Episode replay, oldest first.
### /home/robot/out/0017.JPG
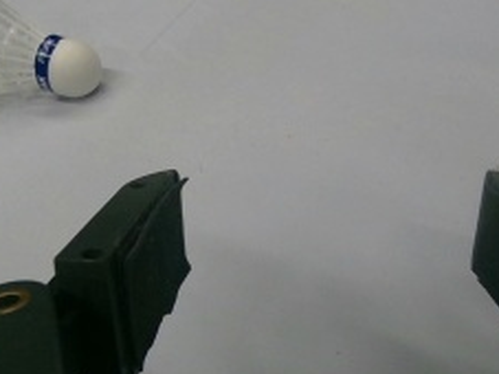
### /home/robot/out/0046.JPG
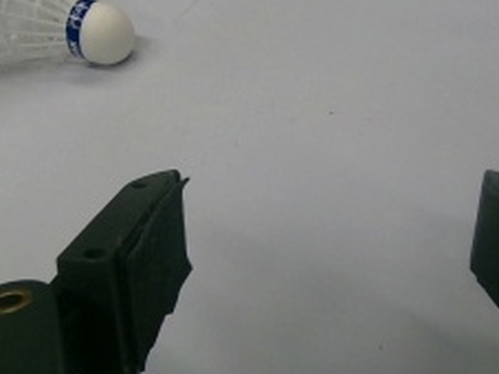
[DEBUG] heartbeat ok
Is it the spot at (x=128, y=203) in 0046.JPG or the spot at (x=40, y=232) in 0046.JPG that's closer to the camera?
The spot at (x=128, y=203) in 0046.JPG is nearer the lens.
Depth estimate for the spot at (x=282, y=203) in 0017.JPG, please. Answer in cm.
I'd say 15.9 centimeters.
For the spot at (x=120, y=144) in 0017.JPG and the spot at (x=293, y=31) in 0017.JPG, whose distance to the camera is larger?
The farther one is the spot at (x=293, y=31) in 0017.JPG.
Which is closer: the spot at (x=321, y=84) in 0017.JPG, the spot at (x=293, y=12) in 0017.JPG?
That would be the spot at (x=321, y=84) in 0017.JPG.
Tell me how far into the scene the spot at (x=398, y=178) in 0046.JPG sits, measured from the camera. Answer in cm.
Looks like 14.3 centimeters.
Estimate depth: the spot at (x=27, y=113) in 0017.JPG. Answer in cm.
23.0 centimeters, roughly.
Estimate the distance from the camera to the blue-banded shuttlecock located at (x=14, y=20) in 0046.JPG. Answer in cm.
Approximately 20.5 centimeters.
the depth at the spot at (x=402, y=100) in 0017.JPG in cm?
18.2 centimeters from the camera.
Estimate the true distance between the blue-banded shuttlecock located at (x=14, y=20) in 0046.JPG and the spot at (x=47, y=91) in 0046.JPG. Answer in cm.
~3.0 centimeters
